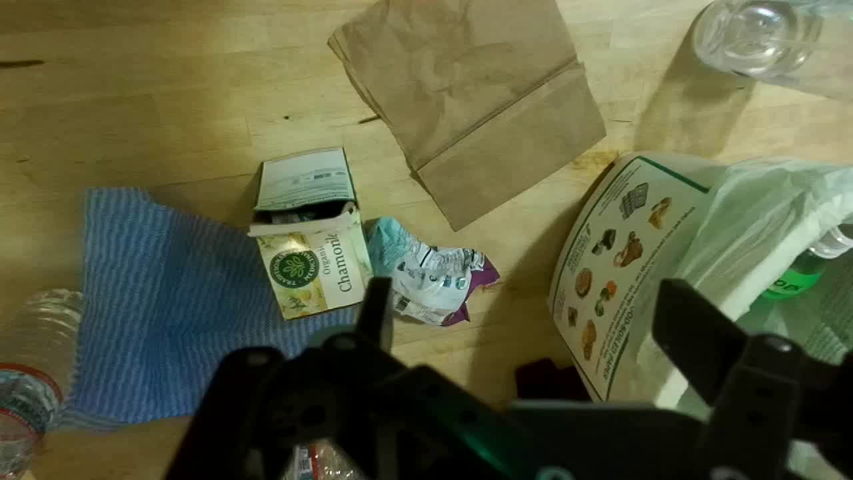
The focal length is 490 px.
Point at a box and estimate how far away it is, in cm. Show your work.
Location: (306, 232)
Edges: (258, 244), (360, 221)
Size in the image = √((360 − 258)² + (244 − 221)²) = 105 px
Physical size ≈ 6.6 cm
Depth = focal length × physical size / size in the image = 490 × 6.6 / 105 = 30.8 cm
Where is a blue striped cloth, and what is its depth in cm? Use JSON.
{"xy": [182, 307], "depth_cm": 40.3}
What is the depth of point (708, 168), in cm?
38.0
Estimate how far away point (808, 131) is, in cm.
50.8
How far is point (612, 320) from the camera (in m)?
0.394
